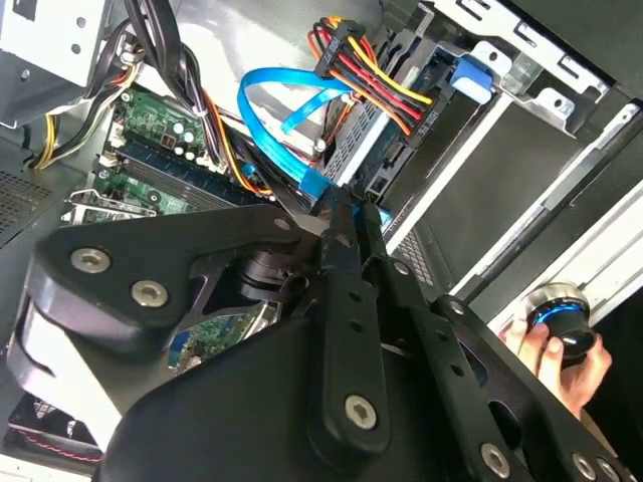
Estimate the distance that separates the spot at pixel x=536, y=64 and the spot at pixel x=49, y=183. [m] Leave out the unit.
0.338
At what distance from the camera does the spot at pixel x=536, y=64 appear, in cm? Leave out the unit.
16.0
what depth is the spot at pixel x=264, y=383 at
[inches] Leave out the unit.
2.7
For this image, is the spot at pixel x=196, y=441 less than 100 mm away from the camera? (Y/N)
Y.
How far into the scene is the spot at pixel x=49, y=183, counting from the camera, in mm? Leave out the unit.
312
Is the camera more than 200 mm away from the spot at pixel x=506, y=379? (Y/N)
N.
